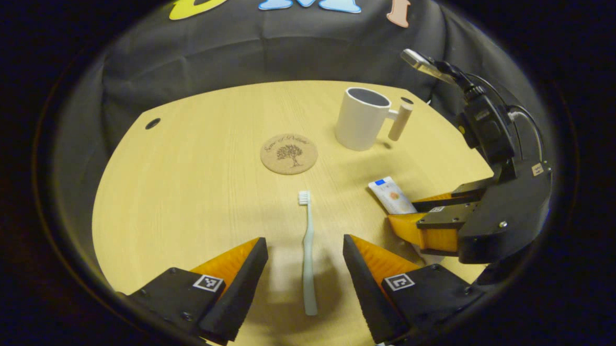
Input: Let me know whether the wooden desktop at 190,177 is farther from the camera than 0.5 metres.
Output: no
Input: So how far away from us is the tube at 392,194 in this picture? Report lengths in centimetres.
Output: 22.3 centimetres
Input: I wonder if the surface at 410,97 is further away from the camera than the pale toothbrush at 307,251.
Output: yes
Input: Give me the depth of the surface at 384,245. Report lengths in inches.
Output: 7.4 inches
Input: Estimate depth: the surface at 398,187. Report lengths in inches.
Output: 9.1 inches
